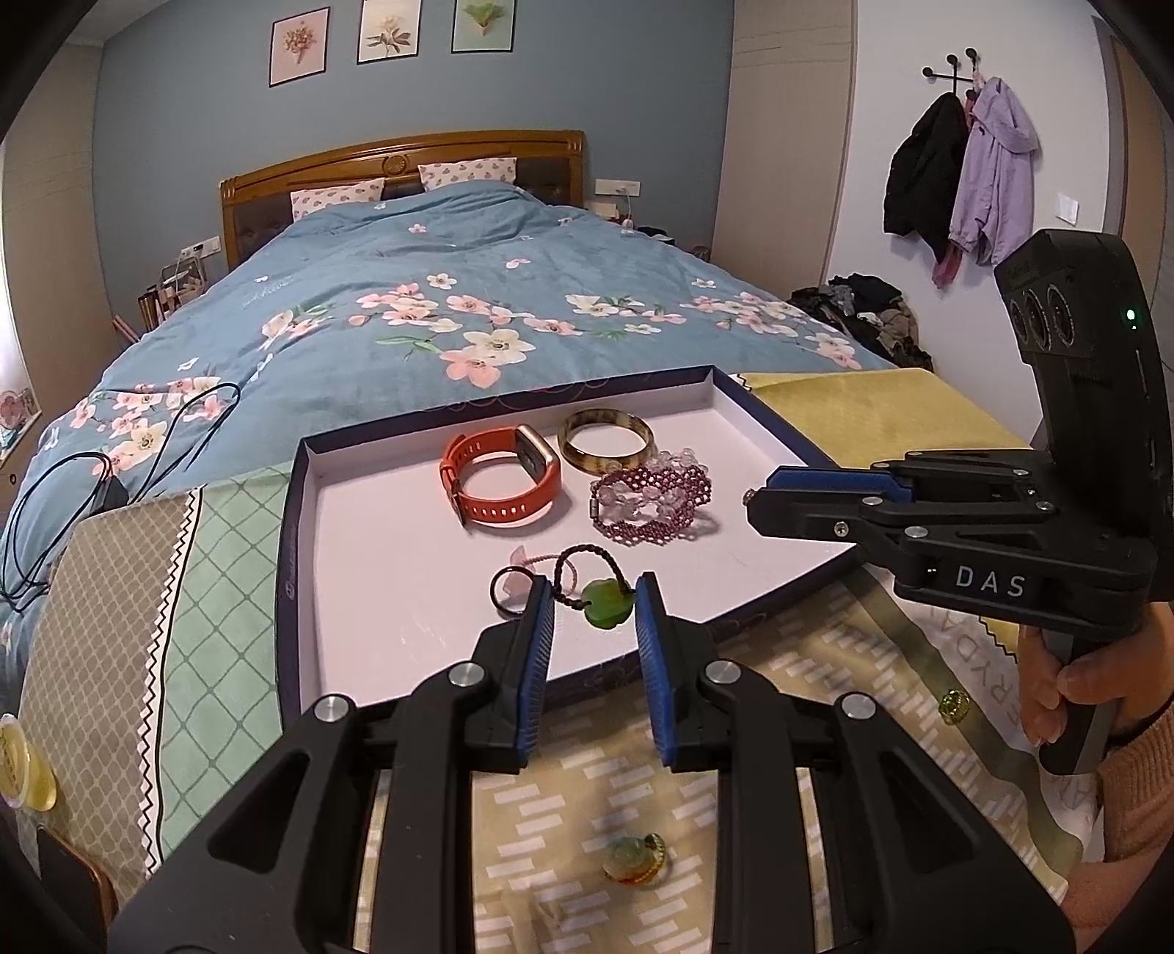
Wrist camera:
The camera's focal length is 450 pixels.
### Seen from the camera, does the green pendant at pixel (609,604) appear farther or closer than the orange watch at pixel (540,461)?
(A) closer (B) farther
(A) closer

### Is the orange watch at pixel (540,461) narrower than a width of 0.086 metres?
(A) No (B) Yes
(B) Yes

